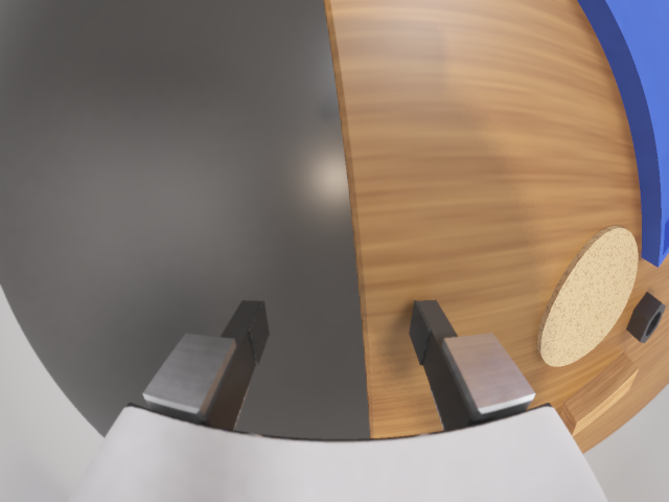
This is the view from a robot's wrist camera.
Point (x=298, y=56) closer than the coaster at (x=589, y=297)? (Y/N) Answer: N
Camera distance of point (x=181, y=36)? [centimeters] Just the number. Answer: 74.6
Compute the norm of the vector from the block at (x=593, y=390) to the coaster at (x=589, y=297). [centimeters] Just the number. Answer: 13.7
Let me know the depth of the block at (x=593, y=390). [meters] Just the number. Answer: 0.136
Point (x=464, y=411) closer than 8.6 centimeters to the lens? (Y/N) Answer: Y
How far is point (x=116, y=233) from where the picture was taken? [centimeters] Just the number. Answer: 109.2
